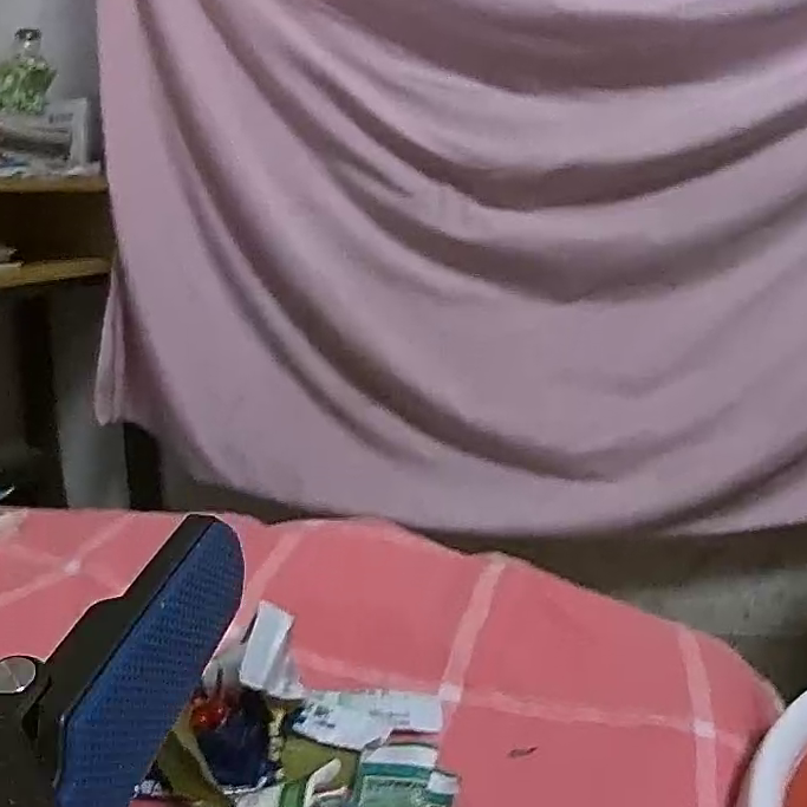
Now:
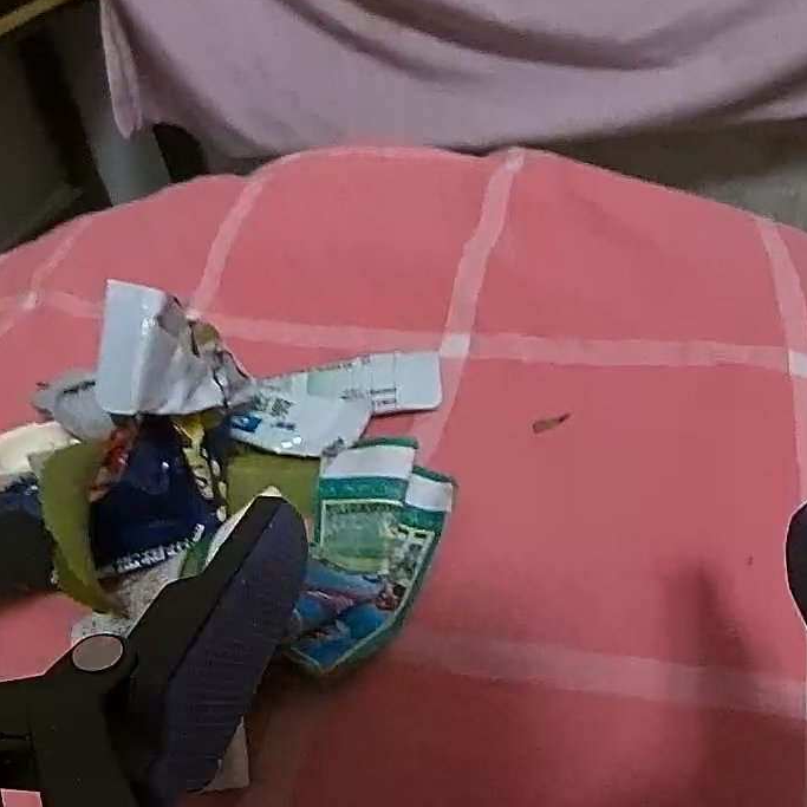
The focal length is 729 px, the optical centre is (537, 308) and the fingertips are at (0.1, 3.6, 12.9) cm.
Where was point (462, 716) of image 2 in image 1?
out of view
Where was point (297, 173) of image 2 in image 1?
[323, 538]
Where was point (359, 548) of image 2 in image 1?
out of view
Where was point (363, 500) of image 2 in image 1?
[398, 778]
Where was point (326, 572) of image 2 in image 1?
out of view
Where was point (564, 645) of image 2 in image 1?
out of view
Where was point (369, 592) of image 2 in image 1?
out of view
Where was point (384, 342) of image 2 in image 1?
[395, 681]
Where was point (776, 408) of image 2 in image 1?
[684, 756]
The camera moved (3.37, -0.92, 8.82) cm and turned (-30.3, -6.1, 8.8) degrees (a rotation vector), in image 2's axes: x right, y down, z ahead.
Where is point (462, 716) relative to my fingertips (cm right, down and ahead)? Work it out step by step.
Same point in image 1: out of view, so can't triangulate
Depth ≈ 12.7 cm
Right of the camera ≈ -1.5 cm
Down from the camera ≈ 8.1 cm
Offset = (right, down, depth) − fingertips = (-1.5, 8.1, 12.7) − (0.1, 3.6, 12.9) = (-1.6, 4.5, -0.2) cm
Between the fingers? no
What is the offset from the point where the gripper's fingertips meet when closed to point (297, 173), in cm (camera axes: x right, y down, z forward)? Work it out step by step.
Same point in image 1: (323, 538)
Lens distortion: large, but it has little effect on this depth
Corrected for the turn = (323, 538) rotated by (30.3, 6.1, -8.8) degrees = (418, 166)
Shift in x = 418 − 297 = 121 px
Pixels from centre = 418 − 537 = -119 px
Depth = (focal length × move right − pixels from centre × move ahead) ÷ shift = (729 × 3.37 − (-119) × 8.82) ÷ 121 = (2456.73 − (-1049.58)) ÷ 121 = 3506.31 ÷ 121 = 29.0 cm
Right of the camera ≈ -10.1 cm
Down from the camera ≈ -5.7 cm
Offset = (right, down, depth) − fingertips = (-10.1, -5.7, 29.0) − (0.1, 3.6, 12.9) = (-10.2, -9.3, 16.1) cm
Between the fingers? no
